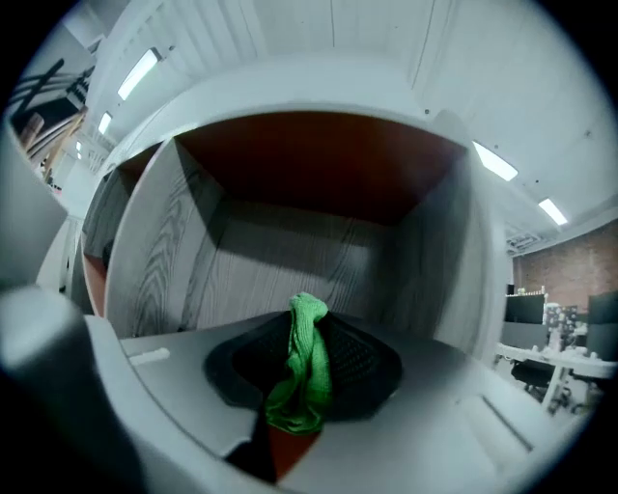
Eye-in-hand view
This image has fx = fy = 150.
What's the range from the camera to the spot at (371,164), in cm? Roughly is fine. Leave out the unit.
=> 10
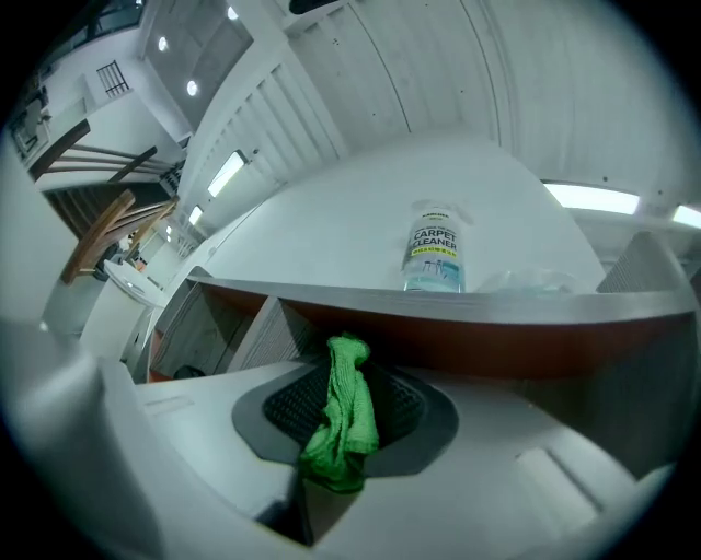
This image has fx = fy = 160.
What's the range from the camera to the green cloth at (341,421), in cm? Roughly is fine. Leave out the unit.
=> 8
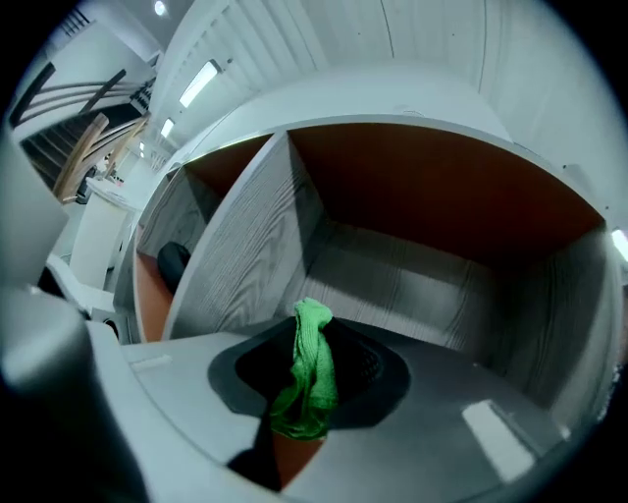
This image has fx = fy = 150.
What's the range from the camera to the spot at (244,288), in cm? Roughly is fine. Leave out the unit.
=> 11
